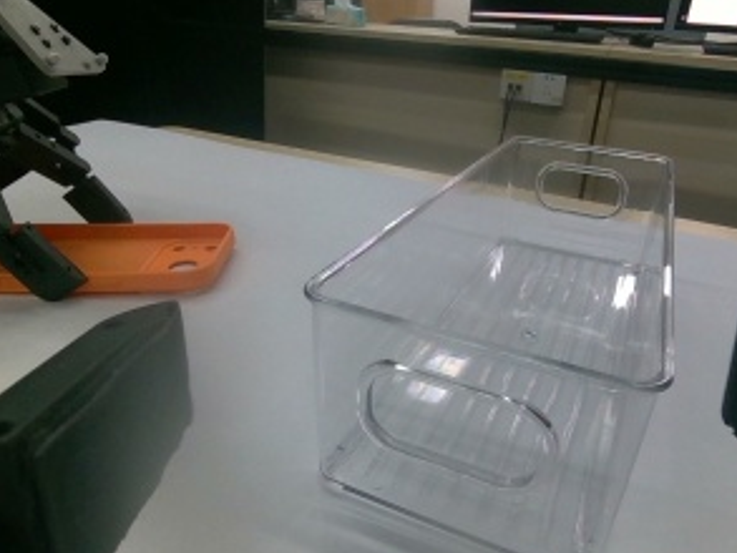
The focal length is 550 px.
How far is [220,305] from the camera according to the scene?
30.0cm

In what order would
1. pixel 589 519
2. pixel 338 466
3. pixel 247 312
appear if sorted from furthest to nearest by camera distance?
pixel 247 312, pixel 338 466, pixel 589 519

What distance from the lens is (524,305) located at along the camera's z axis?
299 mm

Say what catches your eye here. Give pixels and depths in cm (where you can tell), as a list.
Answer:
- case (147,252): 35.2 cm
- clear plastic bin (504,358)

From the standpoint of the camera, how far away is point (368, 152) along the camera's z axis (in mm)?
1745

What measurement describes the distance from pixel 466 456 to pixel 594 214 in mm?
323

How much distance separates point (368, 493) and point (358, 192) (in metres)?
0.324

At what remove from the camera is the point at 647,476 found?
0.631 feet

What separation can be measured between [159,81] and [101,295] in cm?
145.2

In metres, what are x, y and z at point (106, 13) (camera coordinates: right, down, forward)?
(-0.661, -0.668, 1.432)

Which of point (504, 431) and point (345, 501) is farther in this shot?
point (345, 501)

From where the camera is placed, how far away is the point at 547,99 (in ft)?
4.661

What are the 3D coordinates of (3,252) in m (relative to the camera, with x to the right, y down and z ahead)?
(-0.180, -0.012, 0.282)

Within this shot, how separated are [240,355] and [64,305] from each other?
0.109m

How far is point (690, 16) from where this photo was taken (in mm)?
1486

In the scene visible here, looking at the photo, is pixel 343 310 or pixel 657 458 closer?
pixel 343 310

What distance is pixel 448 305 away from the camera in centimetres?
29.6

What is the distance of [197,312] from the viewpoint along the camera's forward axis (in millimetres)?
295
